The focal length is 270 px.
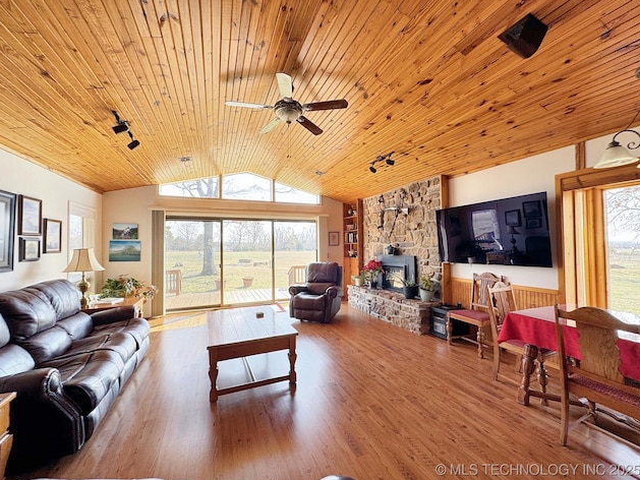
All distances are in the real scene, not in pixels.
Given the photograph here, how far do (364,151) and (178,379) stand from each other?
12.3 ft

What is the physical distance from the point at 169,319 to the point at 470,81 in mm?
5814

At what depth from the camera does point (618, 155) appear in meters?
2.03

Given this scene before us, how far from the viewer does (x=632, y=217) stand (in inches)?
108

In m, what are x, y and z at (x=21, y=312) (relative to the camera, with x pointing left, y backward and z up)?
(2.51, -2.26, -0.61)

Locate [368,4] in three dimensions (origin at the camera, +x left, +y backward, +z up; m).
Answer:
(-0.32, -1.75, 1.52)

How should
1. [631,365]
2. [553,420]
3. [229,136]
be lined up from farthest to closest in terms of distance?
[229,136] > [553,420] > [631,365]

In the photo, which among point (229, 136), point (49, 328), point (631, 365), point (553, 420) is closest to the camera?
point (631, 365)

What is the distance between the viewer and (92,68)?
203cm

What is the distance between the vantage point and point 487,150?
342 cm

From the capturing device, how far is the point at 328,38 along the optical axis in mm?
2053

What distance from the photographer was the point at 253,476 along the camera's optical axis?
1622 millimetres

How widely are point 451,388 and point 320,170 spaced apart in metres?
3.98

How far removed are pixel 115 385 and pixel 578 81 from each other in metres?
4.53

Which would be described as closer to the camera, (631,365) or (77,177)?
(631,365)

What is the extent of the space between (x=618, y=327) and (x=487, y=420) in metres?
1.16

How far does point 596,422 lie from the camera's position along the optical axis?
2089 millimetres

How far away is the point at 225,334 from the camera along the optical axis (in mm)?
2725

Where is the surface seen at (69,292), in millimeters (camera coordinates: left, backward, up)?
(2864, -3071, -599)

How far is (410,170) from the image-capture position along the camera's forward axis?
14.7 ft

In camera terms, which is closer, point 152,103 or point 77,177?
point 152,103

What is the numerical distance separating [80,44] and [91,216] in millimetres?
3904

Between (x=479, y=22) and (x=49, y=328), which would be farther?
(x=49, y=328)
